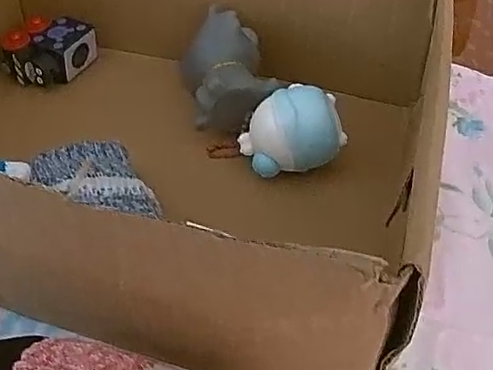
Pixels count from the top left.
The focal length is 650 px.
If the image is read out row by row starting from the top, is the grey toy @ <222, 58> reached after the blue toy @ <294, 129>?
No

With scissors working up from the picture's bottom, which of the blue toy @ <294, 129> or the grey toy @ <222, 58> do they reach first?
The blue toy

